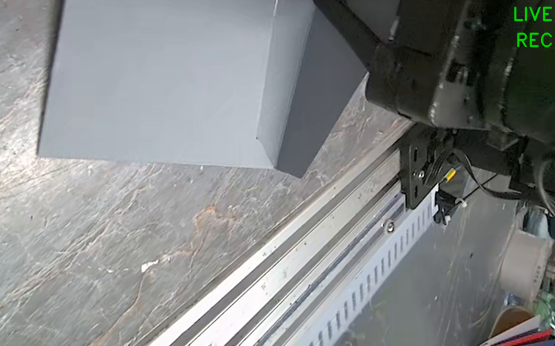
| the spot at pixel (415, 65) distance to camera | 15 centimeters |
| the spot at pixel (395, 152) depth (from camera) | 40 centimeters |
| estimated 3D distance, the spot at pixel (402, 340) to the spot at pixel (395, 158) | 20 centimeters |
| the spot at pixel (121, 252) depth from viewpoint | 23 centimeters |
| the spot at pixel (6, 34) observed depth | 17 centimeters |
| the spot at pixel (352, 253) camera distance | 38 centimeters |
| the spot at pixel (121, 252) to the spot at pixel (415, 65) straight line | 15 centimeters |
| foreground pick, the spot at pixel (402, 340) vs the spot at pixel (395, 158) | the spot at pixel (395, 158) |
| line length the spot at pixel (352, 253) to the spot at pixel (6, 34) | 28 centimeters |
